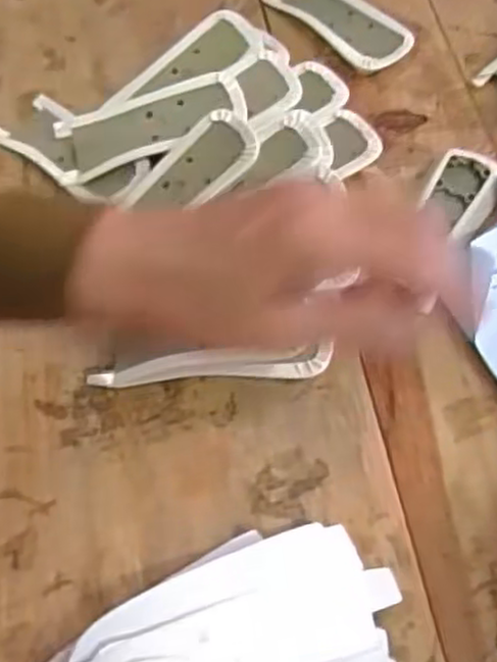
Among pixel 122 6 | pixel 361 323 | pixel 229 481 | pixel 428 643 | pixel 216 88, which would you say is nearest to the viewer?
pixel 361 323

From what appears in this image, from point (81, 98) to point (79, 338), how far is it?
0.178 metres

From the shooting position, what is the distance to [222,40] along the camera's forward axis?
0.474m

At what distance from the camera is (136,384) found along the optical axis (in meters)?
0.396

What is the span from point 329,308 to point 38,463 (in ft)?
0.653

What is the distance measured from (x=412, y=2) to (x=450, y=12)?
1.15 inches

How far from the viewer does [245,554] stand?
34.0cm

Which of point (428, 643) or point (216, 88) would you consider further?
point (216, 88)

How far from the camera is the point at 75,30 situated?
20.72 inches

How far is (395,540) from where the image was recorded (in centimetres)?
35.3

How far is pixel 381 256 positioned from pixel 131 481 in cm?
19.1

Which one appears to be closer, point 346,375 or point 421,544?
point 421,544

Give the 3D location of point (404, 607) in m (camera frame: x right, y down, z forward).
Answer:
(0.072, 0.127, 0.339)

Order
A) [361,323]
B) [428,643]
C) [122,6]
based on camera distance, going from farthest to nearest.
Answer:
[122,6] → [428,643] → [361,323]

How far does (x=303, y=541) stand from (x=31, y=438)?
0.153 m

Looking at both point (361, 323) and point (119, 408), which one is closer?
point (361, 323)

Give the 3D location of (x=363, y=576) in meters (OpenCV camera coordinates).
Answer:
(0.055, 0.115, 0.345)

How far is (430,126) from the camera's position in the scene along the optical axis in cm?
46.0

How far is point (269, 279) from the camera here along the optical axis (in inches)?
10.02

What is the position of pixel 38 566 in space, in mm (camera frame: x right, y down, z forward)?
(-99, 111, 365)

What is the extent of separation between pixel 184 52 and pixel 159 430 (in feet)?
0.822

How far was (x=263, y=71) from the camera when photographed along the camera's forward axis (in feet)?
1.493

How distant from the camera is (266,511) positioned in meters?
0.365
